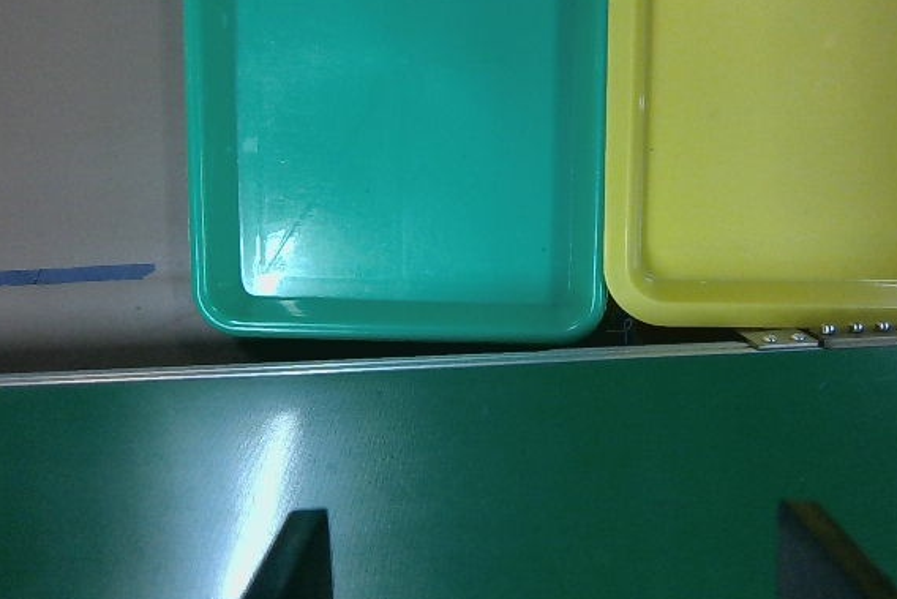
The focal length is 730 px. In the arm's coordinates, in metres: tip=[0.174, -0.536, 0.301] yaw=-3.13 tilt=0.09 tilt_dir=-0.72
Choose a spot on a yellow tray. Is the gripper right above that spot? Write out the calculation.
Yellow tray: pixel (801, 90)
Going straight down, the gripper lands at: (547, 328)
Error right in the picture: about 0.154 m
Error up in the picture: about 0.138 m
Picture right, in the arm's axes = (cos(yaw), sin(yaw)) = (cos(-3.13), sin(-3.13)) = (-1.000, -0.012)
Picture up, in the arm's axes = (-sin(yaw), cos(yaw)) = (0.012, -1.000)
Move = error right * picture right + error up * picture up = 0.154 * (-1.000, -0.012) + 0.138 * (0.012, -1.000) = (-0.152, -0.140) m
Target = tip + move = (0.174, -0.536) + (-0.152, -0.140) = (0.022, -0.676) m
Length of the move = sqrt((-0.152)^2 + (-0.140)^2) = 0.207 m
Lined up (within 0.02 m)? 0.207 >= 0.02, so no
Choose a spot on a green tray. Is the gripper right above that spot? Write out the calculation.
Green tray: pixel (398, 35)
Going straight down, the gripper lands at: (547, 328)
Error right in the picture: about -0.087 m
Error up in the picture: about 0.179 m
Picture right, in the arm's axes = (cos(yaw), sin(yaw)) = (cos(-3.13), sin(-3.13)) = (-1.000, -0.012)
Picture up, in the arm's axes = (-sin(yaw), cos(yaw)) = (0.012, -1.000)
Move = error right * picture right + error up * picture up = -0.087 * (-1.000, -0.012) + 0.179 * (0.012, -1.000) = (0.089, -0.178) m
Target = tip + move = (0.174, -0.536) + (0.089, -0.178) = (0.263, -0.714) m
Length of the move = sqrt(0.089^2 + (-0.178)^2) = 0.199 m
Lined up (within 0.02 m)? 0.199 >= 0.02, so no
